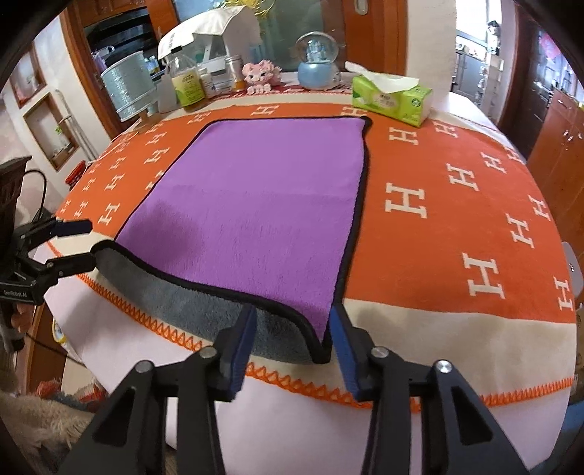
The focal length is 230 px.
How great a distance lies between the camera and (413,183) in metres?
0.223

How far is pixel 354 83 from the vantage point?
30.0 cm

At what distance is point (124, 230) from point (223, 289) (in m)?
0.197

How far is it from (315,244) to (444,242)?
126 millimetres

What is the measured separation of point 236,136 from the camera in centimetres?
31.8

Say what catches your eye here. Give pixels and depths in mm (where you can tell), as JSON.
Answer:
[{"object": "bottle", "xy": [188, 87], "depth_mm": 396}, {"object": "pink toy", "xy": [261, 76], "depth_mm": 427}, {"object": "silver bucket", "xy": [127, 87]}, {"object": "green tissue box", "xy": [390, 98], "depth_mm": 278}, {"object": "blue snow globe", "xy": [317, 69], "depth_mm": 373}]

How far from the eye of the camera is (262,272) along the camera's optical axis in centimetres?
18.6

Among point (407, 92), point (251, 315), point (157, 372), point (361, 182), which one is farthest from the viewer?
point (407, 92)

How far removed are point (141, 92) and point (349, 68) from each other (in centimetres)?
52.5

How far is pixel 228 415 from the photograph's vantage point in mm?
128

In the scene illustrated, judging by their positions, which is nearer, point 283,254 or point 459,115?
point 283,254

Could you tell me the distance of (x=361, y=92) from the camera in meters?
0.306

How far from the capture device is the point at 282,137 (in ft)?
0.963

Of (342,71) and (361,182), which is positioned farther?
(342,71)

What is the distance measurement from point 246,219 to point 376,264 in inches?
5.15

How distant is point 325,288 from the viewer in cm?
17.1

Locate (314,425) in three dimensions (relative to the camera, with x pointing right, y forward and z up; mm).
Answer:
(15, 120, -120)

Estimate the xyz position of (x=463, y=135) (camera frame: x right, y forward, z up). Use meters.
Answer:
(0.313, 0.279, 0.213)
